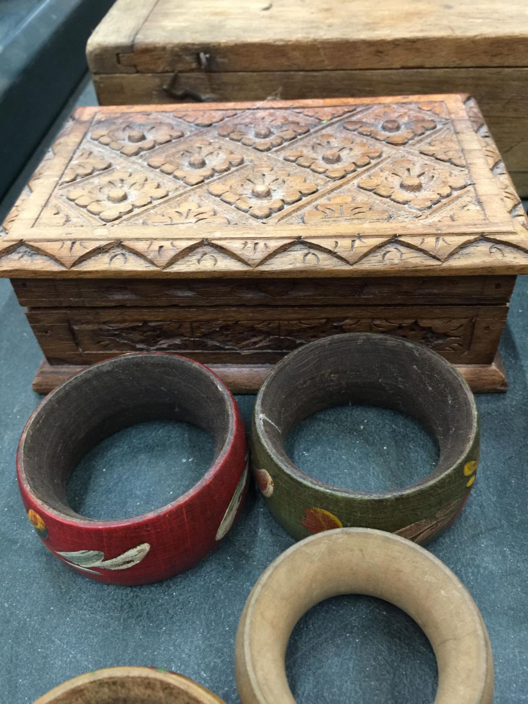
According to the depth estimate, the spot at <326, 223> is 33.2 centimetres from the camera.
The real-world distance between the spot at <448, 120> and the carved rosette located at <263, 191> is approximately 9.0 centimetres.
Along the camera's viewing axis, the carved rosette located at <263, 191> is 34.4 centimetres out.
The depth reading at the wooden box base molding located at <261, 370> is 36.4 centimetres.
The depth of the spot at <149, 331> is 35.7 centimetres.
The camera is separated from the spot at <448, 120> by 37.7 centimetres.
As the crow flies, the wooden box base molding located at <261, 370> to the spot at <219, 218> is 6.5 centimetres.
